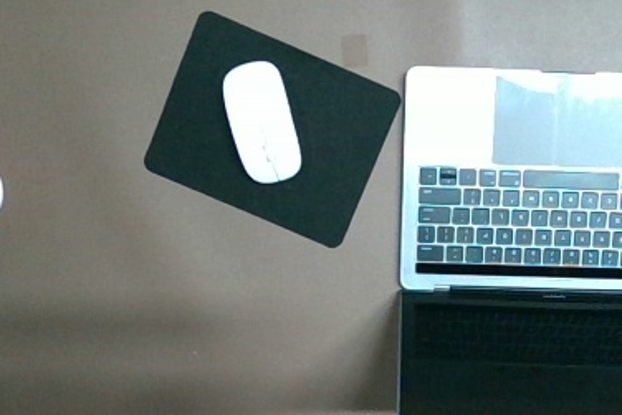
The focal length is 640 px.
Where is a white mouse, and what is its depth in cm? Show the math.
Pixel: (253, 88)
Edge pixels: (245, 63), (277, 181)
Size in pixels = √((277 - 245)² + (181 - 63)²) = 122 px
Real size ≈ 11.2 cm
Distance from the camera = focal length · real size / size in pixels = 640 · 11.2 / 122 = 58.8 cm
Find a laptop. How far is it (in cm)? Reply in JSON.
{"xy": [561, 189], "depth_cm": 61.3}
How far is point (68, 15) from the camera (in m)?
0.605
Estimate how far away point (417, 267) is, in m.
0.626
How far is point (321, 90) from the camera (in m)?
0.610
